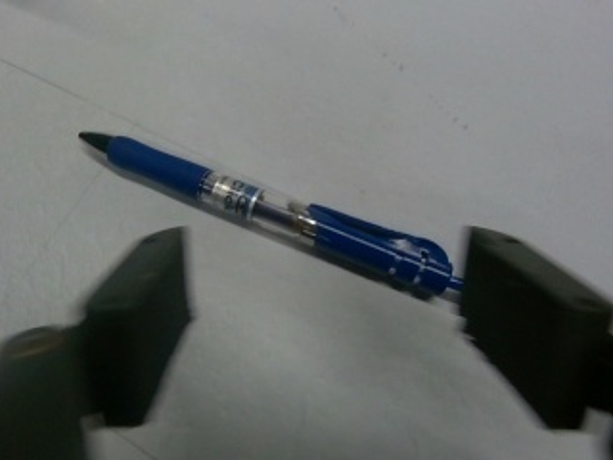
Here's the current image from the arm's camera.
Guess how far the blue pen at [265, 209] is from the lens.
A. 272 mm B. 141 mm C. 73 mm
B. 141 mm
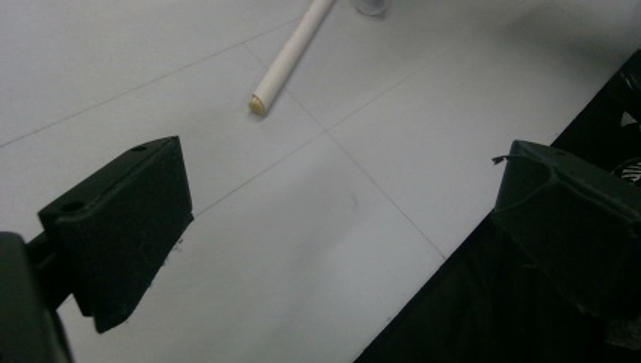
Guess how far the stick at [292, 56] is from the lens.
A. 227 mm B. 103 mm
A. 227 mm
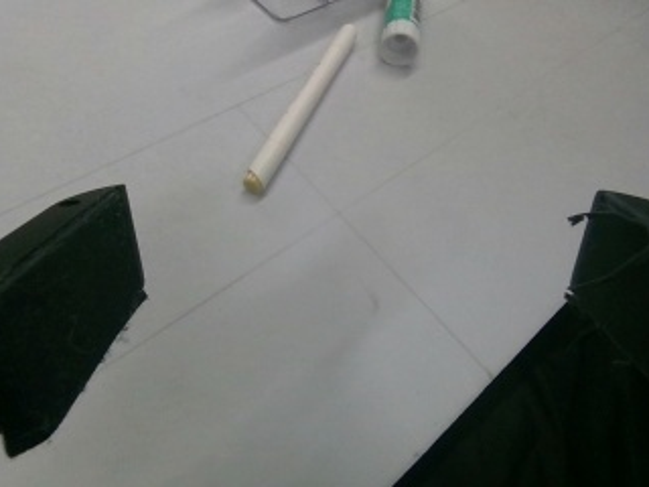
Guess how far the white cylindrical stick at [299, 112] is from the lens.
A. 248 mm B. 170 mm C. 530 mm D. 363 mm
A. 248 mm
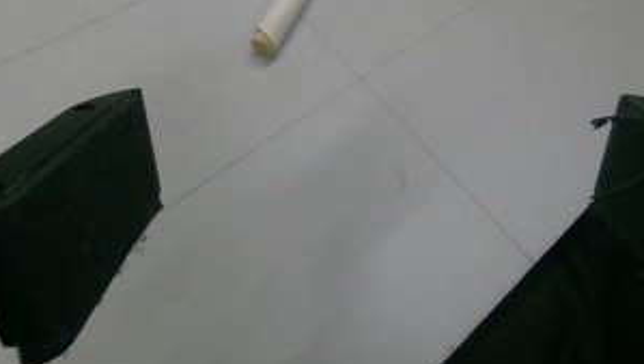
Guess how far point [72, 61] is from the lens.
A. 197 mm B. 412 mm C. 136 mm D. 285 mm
A. 197 mm
